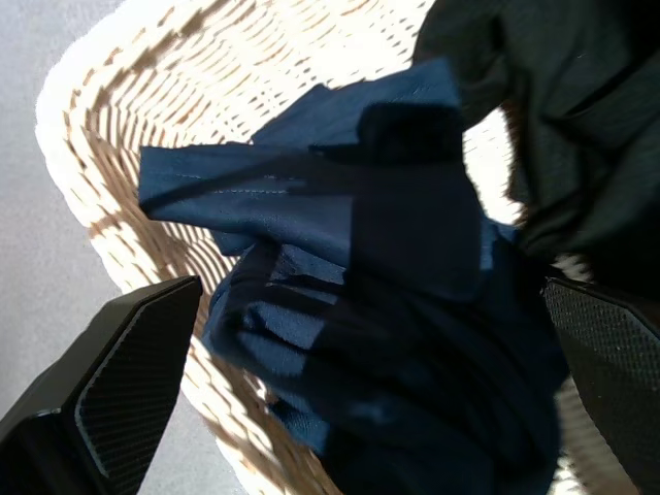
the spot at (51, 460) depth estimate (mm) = 60
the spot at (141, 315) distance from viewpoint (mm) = 84
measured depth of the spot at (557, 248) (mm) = 175
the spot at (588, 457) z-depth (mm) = 184
